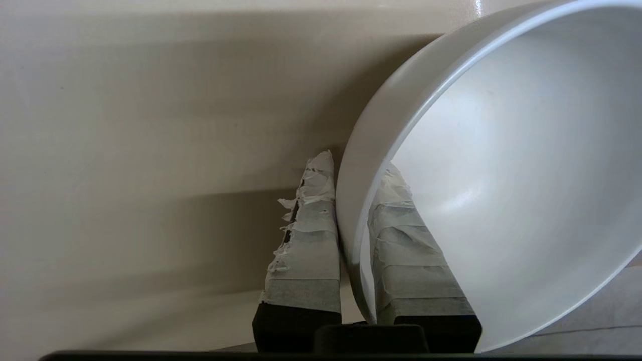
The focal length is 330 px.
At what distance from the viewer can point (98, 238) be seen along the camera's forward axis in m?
0.14

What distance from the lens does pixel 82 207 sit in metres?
0.14
